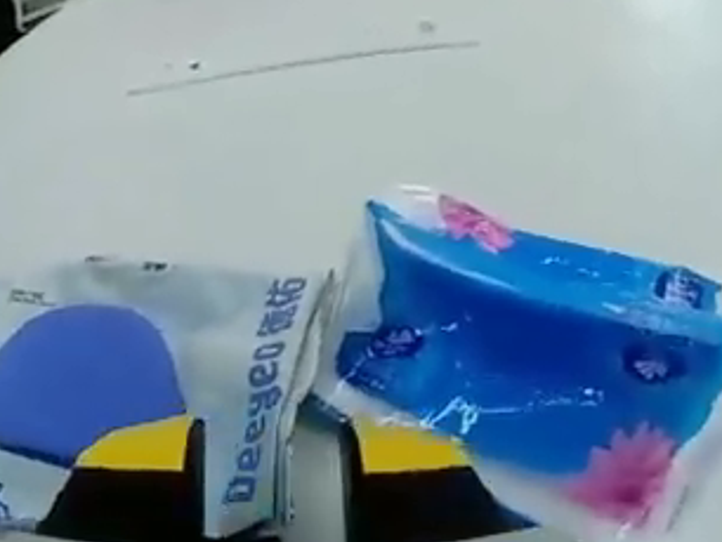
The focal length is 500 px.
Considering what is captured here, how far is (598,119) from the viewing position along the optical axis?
24.9 centimetres

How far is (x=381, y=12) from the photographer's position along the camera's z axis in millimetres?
396

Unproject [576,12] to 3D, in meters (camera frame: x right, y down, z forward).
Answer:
(0.188, -0.201, 0.344)

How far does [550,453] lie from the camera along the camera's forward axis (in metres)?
0.137

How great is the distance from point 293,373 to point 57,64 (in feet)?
1.863

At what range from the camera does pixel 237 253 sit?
0.746ft

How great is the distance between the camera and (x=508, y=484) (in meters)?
0.138

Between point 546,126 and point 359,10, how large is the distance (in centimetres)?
24.1

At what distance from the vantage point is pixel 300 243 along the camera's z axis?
0.737ft

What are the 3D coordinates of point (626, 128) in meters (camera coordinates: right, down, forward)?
(0.150, -0.072, 0.240)

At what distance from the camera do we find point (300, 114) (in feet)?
0.985

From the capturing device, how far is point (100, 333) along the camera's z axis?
187 mm

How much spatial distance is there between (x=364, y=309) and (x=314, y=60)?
24.9cm

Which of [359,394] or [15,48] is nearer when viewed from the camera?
[359,394]

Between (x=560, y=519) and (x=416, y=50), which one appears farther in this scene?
(x=416, y=50)

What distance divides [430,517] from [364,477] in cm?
1.7

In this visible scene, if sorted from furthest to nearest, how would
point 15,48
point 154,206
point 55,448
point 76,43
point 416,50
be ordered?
1. point 15,48
2. point 76,43
3. point 416,50
4. point 154,206
5. point 55,448

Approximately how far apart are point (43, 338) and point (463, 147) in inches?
8.88

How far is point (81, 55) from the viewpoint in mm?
497

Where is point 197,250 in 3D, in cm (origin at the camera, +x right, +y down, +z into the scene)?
(-7.9, -0.9, 23.2)

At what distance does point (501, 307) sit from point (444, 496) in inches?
2.84

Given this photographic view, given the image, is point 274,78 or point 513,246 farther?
point 274,78

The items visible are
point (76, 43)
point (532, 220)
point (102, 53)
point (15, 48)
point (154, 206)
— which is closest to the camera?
point (532, 220)
